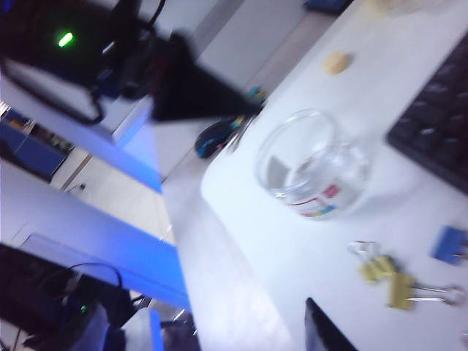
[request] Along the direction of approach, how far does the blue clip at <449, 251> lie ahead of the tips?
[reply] approximately 12.0 centimetres
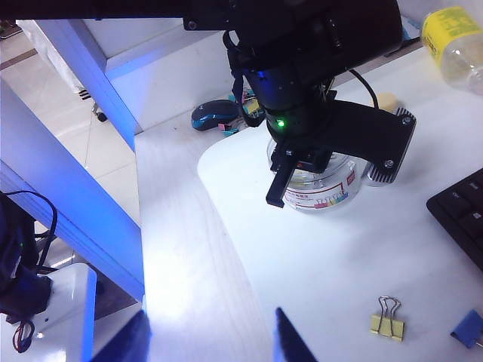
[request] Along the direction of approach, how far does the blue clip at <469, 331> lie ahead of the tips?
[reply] approximately 10.9 centimetres
